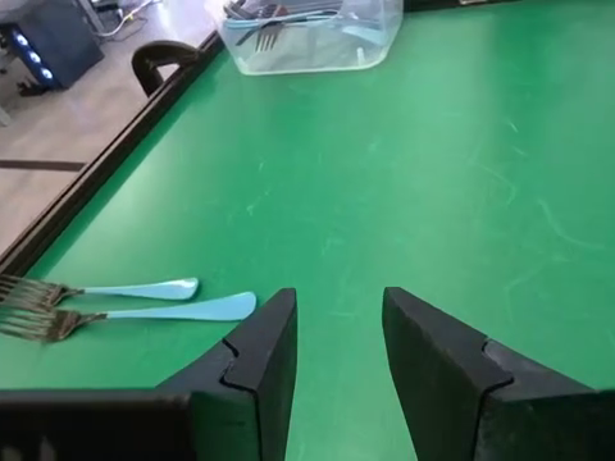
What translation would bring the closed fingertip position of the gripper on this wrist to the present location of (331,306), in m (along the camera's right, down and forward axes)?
(0.006, 0.027, 0.150)

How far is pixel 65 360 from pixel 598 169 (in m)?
0.387

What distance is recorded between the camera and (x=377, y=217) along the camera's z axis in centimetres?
29.9

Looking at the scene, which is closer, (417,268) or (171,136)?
(417,268)

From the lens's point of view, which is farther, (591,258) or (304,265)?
(304,265)

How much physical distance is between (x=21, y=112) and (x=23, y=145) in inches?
23.55

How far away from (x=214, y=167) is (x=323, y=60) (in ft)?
0.559

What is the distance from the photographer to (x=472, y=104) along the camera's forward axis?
1.168 feet

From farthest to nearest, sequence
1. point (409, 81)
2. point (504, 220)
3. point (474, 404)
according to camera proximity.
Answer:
point (409, 81) → point (504, 220) → point (474, 404)

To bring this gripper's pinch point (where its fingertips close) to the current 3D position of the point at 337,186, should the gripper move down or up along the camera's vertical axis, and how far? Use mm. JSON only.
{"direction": "up", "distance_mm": 55}

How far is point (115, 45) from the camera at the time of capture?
3.415 m

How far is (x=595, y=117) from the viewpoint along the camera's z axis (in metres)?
0.309

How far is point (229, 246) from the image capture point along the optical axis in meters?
0.318

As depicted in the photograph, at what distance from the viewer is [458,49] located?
41.8 cm

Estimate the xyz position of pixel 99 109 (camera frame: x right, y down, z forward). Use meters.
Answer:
(-1.354, -0.786, 2.667)

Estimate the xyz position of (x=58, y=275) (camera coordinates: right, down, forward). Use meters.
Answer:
(-0.212, 0.039, 0.347)

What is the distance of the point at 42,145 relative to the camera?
100.07 inches

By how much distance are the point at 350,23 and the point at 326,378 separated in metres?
0.344

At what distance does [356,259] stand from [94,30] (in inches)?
155.85

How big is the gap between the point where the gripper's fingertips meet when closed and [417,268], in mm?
164

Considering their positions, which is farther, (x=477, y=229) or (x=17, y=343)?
(x=17, y=343)

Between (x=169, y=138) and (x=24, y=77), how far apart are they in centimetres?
363.4

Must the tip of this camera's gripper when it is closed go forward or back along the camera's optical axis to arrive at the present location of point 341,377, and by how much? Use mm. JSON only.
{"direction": "forward", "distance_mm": 118}

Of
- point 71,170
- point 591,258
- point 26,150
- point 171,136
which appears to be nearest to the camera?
point 591,258

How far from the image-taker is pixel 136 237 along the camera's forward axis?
0.354m

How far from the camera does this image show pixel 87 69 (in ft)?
10.576

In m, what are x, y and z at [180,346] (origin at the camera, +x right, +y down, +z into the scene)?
(-0.083, 0.076, 0.268)
